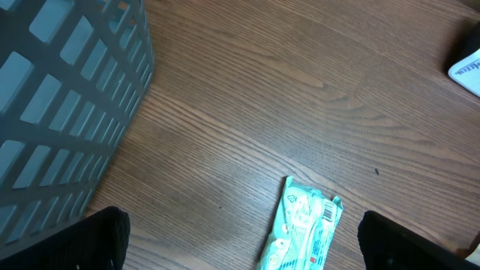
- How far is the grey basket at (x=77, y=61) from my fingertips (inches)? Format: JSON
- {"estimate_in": 5.2}
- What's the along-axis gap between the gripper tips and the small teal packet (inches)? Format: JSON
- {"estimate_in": 5.8}
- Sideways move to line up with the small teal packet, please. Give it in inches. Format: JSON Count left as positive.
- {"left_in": -3.2}
